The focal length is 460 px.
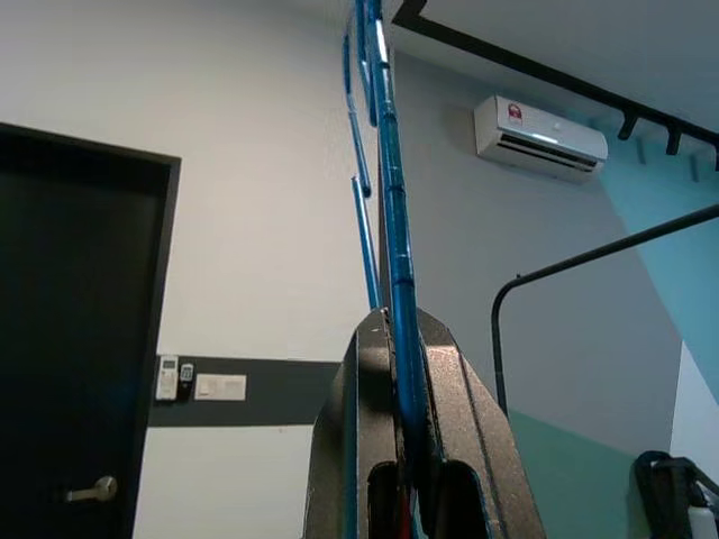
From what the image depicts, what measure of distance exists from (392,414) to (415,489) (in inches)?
0.46

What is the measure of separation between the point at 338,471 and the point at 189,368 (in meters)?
1.288

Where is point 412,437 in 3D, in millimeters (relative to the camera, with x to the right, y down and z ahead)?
(8, 27, 70)

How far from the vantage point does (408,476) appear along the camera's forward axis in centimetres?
6.7

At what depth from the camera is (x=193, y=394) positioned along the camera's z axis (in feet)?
4.003

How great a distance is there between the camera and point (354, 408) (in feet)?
0.234

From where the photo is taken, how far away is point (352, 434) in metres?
0.068

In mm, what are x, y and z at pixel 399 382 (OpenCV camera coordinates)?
(6, 19, 74)

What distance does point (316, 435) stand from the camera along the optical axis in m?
0.074

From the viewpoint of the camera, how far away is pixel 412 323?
0.078 meters

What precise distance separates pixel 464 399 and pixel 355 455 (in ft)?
0.069

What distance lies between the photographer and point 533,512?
0.063 meters

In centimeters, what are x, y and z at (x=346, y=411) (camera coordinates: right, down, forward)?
(-0.2, 2.4, 7.3)

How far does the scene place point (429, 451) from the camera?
67 millimetres

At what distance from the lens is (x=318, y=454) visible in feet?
0.230

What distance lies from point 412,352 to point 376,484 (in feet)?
0.070
